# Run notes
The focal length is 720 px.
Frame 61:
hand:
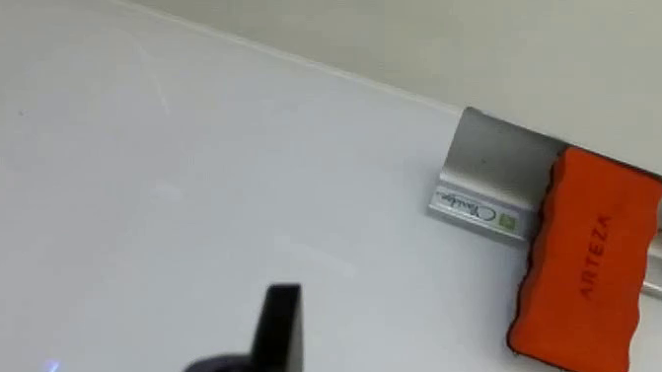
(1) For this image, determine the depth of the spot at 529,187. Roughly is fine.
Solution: Approx. 41 centimetres
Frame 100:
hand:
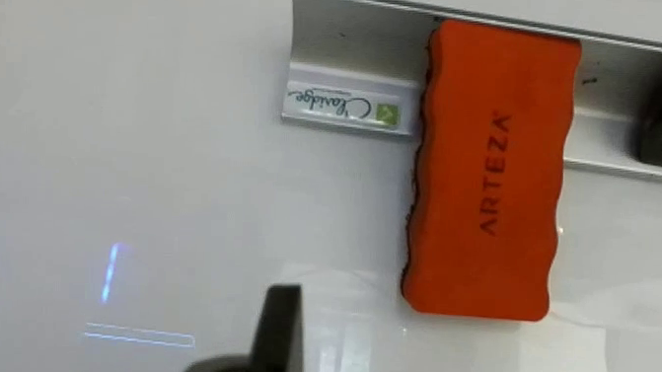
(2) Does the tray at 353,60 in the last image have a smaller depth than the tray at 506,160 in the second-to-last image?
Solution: Yep
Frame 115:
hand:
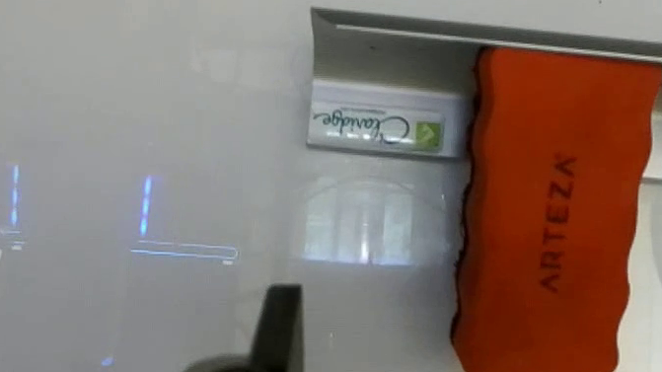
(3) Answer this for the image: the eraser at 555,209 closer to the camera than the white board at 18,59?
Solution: Yep
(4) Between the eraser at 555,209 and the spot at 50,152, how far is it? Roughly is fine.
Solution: Approx. 19 centimetres
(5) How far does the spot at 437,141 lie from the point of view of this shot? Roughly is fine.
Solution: Approx. 28 centimetres
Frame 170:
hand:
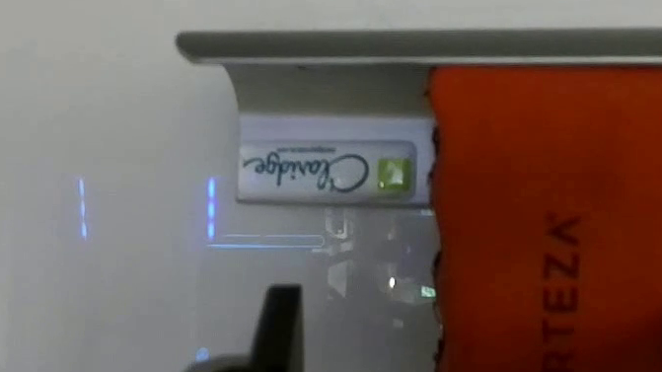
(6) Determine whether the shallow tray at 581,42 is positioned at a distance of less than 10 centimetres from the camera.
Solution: Nope
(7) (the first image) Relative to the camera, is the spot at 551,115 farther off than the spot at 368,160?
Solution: Yep
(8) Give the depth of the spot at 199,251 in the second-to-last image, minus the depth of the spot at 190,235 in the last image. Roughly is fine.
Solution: 6 centimetres
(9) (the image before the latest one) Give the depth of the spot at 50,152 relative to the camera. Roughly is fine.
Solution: Approx. 29 centimetres
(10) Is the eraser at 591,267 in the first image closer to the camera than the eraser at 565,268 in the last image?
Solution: Nope
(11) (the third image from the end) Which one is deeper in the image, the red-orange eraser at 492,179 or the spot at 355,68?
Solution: The spot at 355,68
